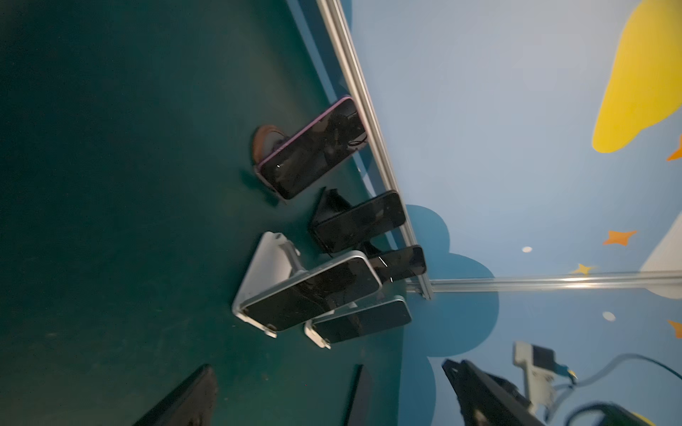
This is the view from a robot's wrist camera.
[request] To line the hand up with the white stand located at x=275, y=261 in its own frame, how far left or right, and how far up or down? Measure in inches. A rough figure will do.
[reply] You'd move 3 in left and 4 in down.
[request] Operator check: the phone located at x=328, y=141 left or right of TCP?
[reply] From what I can see, left.
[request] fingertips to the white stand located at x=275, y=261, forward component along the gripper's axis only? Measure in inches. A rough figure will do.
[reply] Estimated 8 in.
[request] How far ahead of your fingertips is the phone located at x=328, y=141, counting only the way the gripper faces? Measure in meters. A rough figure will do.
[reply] Around 0.25 m forward.
